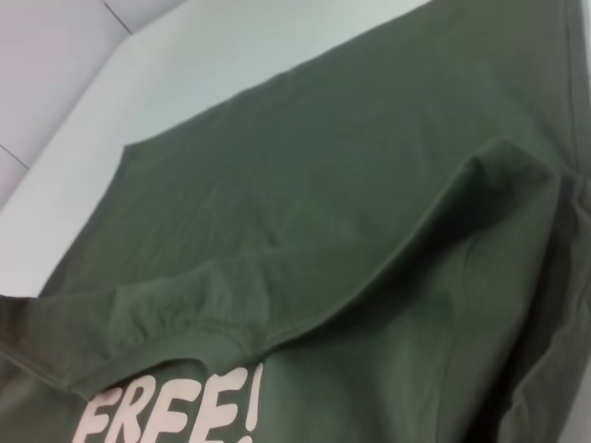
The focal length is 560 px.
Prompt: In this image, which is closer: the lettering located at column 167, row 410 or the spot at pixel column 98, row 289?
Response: The lettering located at column 167, row 410 sits closer.

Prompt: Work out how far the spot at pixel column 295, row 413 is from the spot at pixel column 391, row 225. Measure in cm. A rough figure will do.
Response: Just about 13 cm.

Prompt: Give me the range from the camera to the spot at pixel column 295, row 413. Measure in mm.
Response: 294 mm or so.

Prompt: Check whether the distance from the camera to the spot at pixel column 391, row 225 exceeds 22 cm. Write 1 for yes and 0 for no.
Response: 1

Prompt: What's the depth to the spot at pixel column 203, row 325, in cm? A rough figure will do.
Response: I'd estimate 39 cm.

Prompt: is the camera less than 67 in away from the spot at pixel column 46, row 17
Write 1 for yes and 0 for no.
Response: 1

